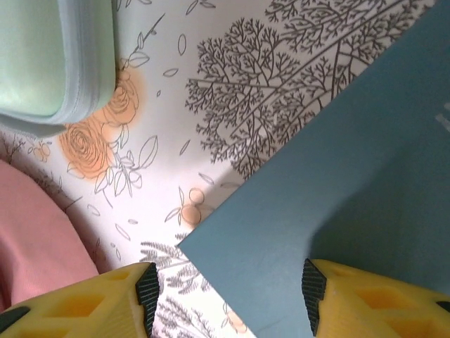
To bring the mint pouch located at (49, 56) to the middle of the view, should the viewport pan left or right?
Left

From the camera's viewpoint, on which side of the blue book located at (337, 204) is the mint pouch located at (49, 56) not located: left or right?
Right

